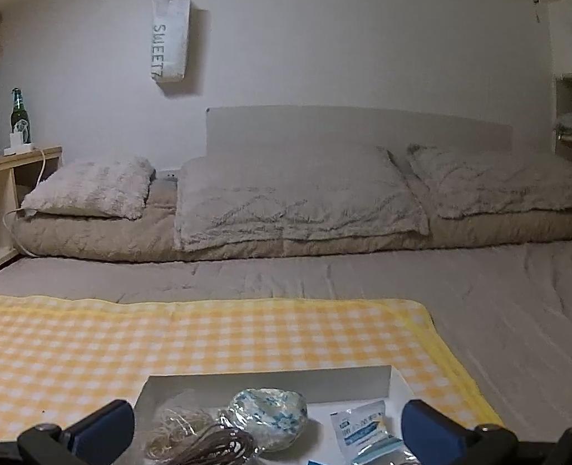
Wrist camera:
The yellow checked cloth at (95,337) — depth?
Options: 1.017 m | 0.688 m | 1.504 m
0.688 m
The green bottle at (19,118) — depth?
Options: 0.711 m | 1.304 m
1.304 m
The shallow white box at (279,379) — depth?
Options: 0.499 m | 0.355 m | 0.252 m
0.499 m
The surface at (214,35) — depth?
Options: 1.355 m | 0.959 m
1.355 m
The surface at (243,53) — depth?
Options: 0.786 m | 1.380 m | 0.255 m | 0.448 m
1.380 m
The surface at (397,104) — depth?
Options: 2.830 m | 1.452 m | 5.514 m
1.452 m
